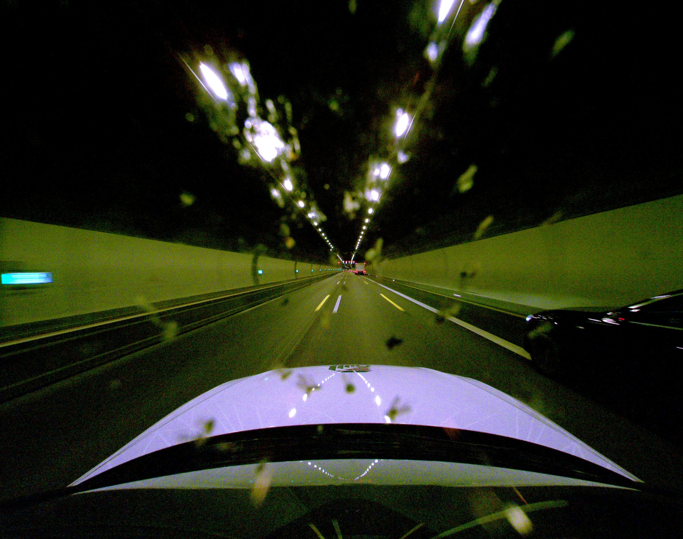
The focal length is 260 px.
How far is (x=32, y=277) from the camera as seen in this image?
7662 millimetres

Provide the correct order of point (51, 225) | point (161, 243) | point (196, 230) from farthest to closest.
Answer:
point (196, 230) → point (161, 243) → point (51, 225)

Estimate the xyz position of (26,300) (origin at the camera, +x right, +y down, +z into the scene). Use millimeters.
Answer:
(-9360, 938, 7482)

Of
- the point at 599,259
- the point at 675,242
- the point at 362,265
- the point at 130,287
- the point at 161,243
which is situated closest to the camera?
the point at 675,242

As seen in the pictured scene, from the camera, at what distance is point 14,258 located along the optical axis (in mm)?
7314

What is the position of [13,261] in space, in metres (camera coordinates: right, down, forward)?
(-9.48, -0.18, 7.27)

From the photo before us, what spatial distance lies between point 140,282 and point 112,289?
142 centimetres

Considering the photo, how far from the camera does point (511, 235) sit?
11.0m

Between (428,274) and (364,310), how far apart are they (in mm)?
15405

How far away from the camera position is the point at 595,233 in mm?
7354

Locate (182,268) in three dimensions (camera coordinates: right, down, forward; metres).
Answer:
(-9.44, 0.00, 14.72)

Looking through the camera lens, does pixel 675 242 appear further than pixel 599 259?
No

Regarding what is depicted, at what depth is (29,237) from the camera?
7.60 meters

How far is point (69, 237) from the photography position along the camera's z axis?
870 centimetres

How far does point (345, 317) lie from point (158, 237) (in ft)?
35.0

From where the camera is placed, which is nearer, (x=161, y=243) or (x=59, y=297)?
(x=59, y=297)

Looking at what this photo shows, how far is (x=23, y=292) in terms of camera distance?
748cm

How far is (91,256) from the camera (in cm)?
948

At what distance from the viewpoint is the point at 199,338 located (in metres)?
5.81

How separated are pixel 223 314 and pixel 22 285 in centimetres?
554

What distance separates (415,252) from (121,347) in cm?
2444

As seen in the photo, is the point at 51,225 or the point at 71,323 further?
the point at 51,225

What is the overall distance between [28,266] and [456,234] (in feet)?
60.3
